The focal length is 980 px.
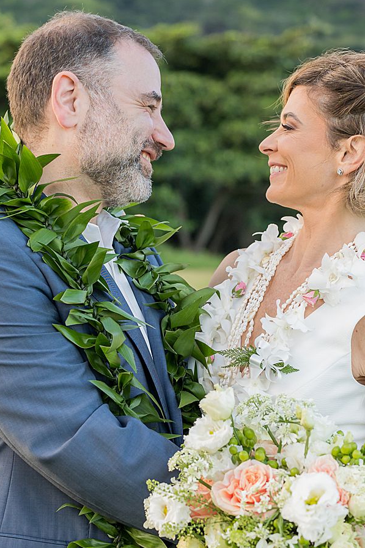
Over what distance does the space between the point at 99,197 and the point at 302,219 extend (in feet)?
2.52

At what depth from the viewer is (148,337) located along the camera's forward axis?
3.04m

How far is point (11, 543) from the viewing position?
8.35 feet

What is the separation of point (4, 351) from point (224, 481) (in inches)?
26.0

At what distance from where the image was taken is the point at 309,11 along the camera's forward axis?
259 feet

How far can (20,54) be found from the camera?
3.16 m

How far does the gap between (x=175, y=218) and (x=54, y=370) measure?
34.0m

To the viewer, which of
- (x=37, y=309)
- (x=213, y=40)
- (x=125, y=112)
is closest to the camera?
(x=37, y=309)

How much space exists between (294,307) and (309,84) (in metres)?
0.75

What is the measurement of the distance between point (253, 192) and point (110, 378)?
116 feet

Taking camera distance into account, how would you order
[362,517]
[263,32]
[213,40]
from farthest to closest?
[263,32], [213,40], [362,517]

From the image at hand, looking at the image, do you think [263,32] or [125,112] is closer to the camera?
[125,112]

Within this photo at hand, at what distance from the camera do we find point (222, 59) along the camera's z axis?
121ft

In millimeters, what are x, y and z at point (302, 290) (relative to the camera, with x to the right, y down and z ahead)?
(378, 54, 3078)

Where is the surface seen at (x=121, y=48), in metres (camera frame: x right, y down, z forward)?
(-0.19, -0.71, 3.11)

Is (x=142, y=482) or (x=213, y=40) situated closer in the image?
(x=142, y=482)

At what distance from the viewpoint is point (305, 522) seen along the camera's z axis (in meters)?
2.10

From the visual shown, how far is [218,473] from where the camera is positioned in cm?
228

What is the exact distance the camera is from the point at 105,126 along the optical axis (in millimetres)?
3023

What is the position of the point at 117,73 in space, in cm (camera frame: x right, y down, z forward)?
(-20, -62, 308)

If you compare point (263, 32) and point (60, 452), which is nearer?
point (60, 452)

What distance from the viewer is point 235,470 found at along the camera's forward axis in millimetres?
2238

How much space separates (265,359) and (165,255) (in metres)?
22.5
